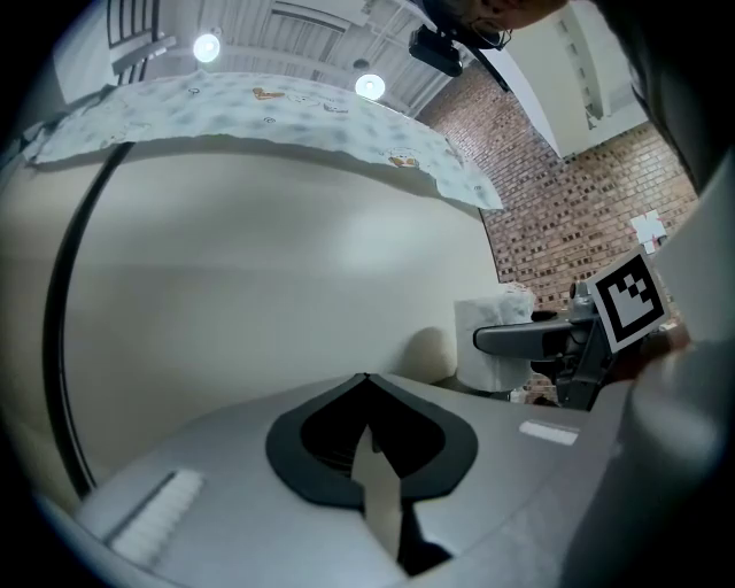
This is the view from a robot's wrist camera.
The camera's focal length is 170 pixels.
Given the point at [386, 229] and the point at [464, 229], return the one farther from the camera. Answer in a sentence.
The point at [464, 229], it's more distant.

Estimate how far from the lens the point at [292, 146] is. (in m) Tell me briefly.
Around 0.232 m.

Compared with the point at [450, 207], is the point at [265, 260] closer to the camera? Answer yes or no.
Yes

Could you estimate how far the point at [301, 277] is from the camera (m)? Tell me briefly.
0.198 m or so.

